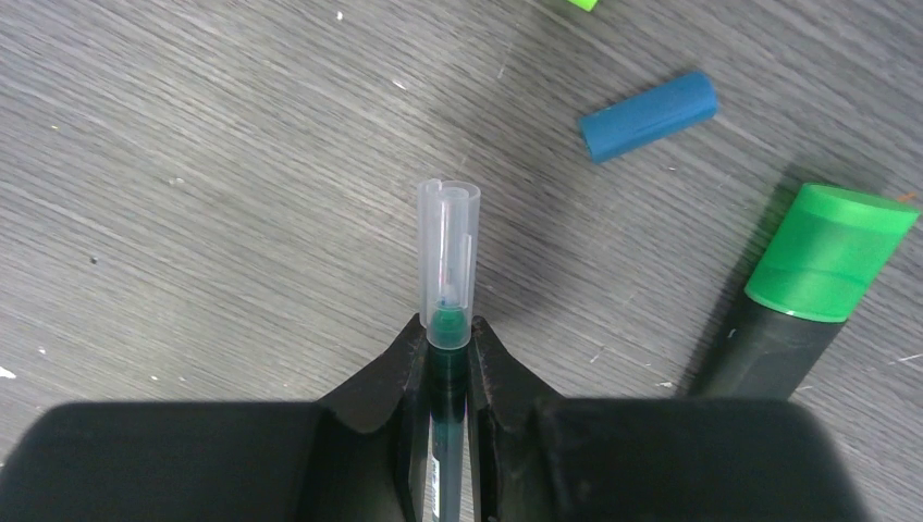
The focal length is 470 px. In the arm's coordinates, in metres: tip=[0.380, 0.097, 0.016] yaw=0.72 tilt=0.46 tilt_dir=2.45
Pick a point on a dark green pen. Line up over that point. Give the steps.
Dark green pen: at (444, 436)
Spot straight below the gripper: (446, 323)
Gap right in the image: about 0.003 m
Gap up in the image: about -0.010 m
Image right, in the arm's axes = (cos(yaw), sin(yaw)) = (cos(0.72), sin(0.72)) = (0.752, 0.659)
Image up, in the arm's axes = (-sin(yaw), cos(yaw)) = (-0.659, 0.752)
Move = gap right * image right + gap up * image up = 0.003 * (0.752, 0.659) + (-0.010) * (-0.659, 0.752) = (0.009, -0.006) m
Target = tip + move = (0.380, 0.097) + (0.009, -0.006) = (0.389, 0.091) m
Length of the move = sqrt(0.009^2 + (-0.006)^2) = 0.011 m
Lined up before the move (within 0.02 m)? 0.011 < 0.02, so yes
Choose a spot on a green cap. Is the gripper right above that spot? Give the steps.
Green cap: at (810, 283)
Spot straight below the gripper: (446, 323)
Gap right in the image: about 0.097 m
Gap up in the image: about 0.023 m
Image right, in the arm's axes = (cos(yaw), sin(yaw)) = (cos(0.72), sin(0.72)) = (0.752, 0.659)
Image up, in the arm's axes = (-sin(yaw), cos(yaw)) = (-0.659, 0.752)
Move = gap right * image right + gap up * image up = 0.097 * (0.752, 0.659) + 0.023 * (-0.659, 0.752) = (0.058, 0.081) m
Target = tip + move = (0.380, 0.097) + (0.058, 0.081) = (0.438, 0.178) m
Length of the move = sqrt(0.058^2 + 0.081^2) = 0.100 m
Lined up (within 0.02 m)? 0.100 >= 0.02, so no
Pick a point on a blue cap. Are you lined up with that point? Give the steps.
Blue cap: at (649, 114)
Spot straight below the gripper: (446, 323)
Gap right in the image: about 0.051 m
Gap up in the image: about 0.064 m
Image right, in the arm's axes = (cos(yaw), sin(yaw)) = (cos(0.72), sin(0.72)) = (0.752, 0.659)
Image up, in the arm's axes = (-sin(yaw), cos(yaw)) = (-0.659, 0.752)
Move = gap right * image right + gap up * image up = 0.051 * (0.752, 0.659) + 0.064 * (-0.659, 0.752) = (-0.004, 0.082) m
Target = tip + move = (0.380, 0.097) + (-0.004, 0.082) = (0.376, 0.179) m
Length of the move = sqrt((-0.004)^2 + 0.082^2) = 0.082 m
Lined up (within 0.02 m)? 0.082 >= 0.02, so no
